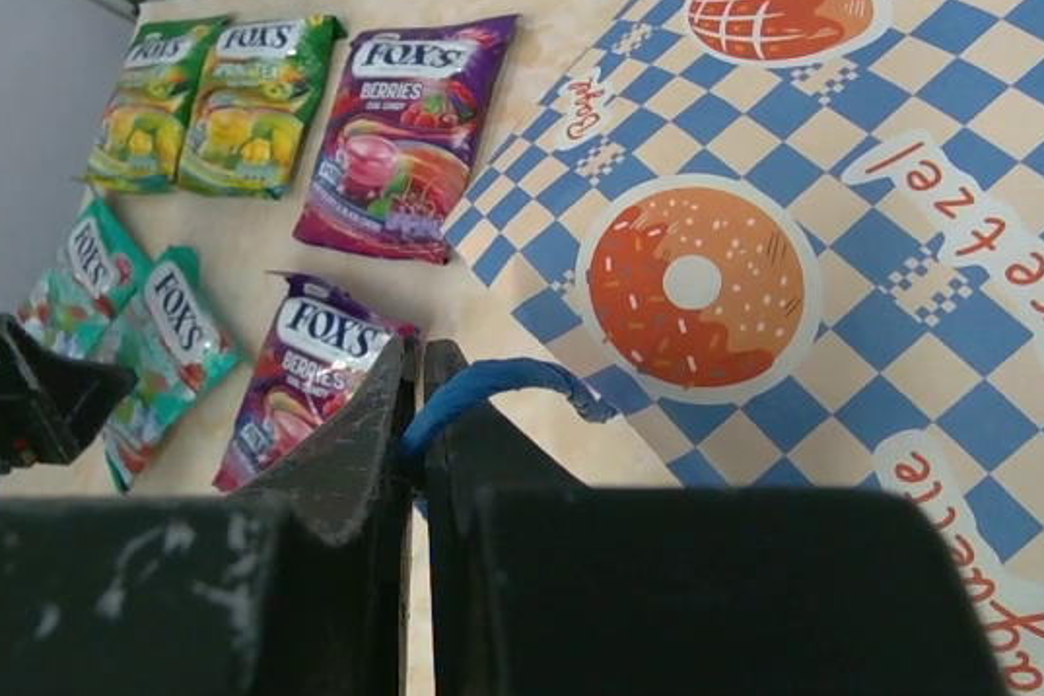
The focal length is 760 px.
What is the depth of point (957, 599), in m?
0.032
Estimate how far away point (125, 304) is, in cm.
60.6
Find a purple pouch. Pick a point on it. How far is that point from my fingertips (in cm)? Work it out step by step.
Where the fingertips would meet: pixel (425, 347), depth ~ 14.9 cm
Purple pouch: pixel (395, 160), depth ~ 47.1 cm
Forward = object depth - fingertip depth = 47.1 - 14.9 = 32.2 cm
Right of the fingertips ~ -2.6 cm
Down from the fingertips ~ -7.1 cm
Straight-line distance = sqrt(forward**2 + right**2 + down**2) = sqrt(32.2**2 + (-2.6)**2 + (-7.1)**2) = 33.1 cm
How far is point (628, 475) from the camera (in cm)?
37.3
